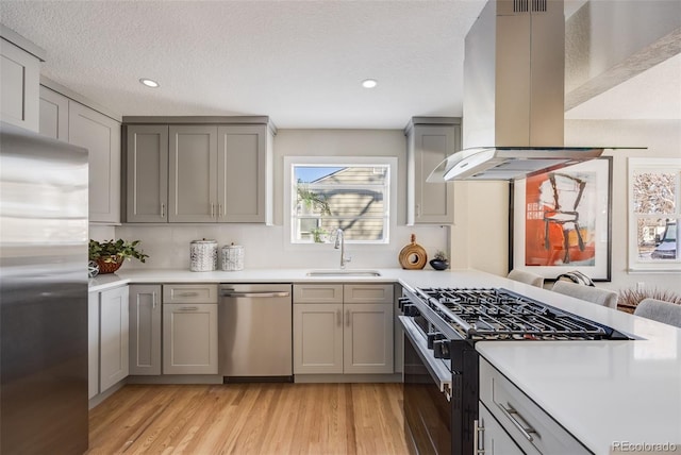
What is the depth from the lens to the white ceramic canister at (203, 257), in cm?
330.1
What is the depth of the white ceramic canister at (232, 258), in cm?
332.2
